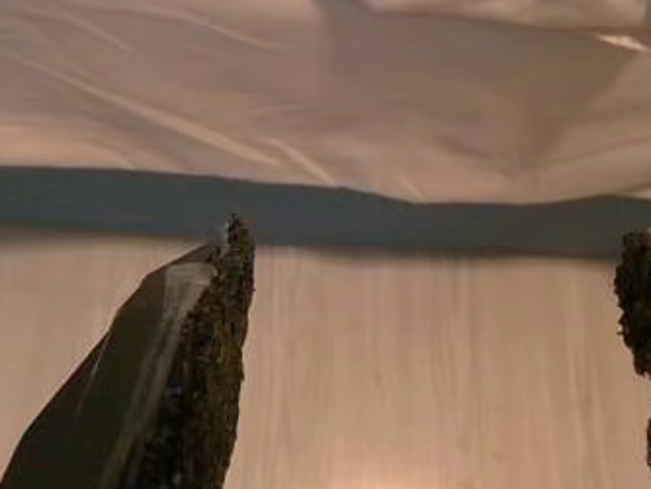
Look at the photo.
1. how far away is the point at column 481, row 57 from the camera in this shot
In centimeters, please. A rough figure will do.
48 cm.
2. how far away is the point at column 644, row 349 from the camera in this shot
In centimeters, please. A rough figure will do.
11 cm.
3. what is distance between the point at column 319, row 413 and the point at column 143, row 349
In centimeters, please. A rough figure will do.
67 cm.
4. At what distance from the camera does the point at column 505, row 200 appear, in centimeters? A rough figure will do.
63 cm.
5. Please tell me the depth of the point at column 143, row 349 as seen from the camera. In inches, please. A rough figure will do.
3 in.
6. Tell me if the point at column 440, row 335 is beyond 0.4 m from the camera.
Yes.
